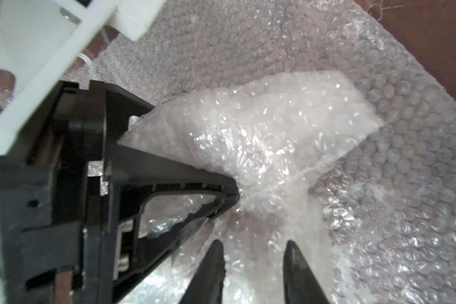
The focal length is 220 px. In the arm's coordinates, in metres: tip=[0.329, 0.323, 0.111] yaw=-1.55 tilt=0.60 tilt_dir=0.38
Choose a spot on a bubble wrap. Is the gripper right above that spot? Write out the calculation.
Bubble wrap: at (450, 234)
Going straight down, the gripper lands at: (280, 198)
Offset right in the image ≈ 0.126 m
Offset up in the image ≈ -0.018 m
Image right, in the arm's axes = (cos(yaw), sin(yaw)) = (cos(-1.55), sin(-1.55)) = (0.021, -1.000)
Image up, in the arm's axes = (-sin(yaw), cos(yaw)) = (1.000, 0.021)
Move = offset right * image right + offset up * image up = 0.126 * (0.021, -1.000) + (-0.018) * (1.000, 0.021) = (-0.015, -0.126) m
Target = tip + move = (0.329, 0.323) + (-0.015, -0.126) = (0.314, 0.197) m
Length of the move = sqrt((-0.015)^2 + (-0.126)^2) = 0.127 m
Lined up (within 0.02 m)? 0.127 >= 0.02, so no
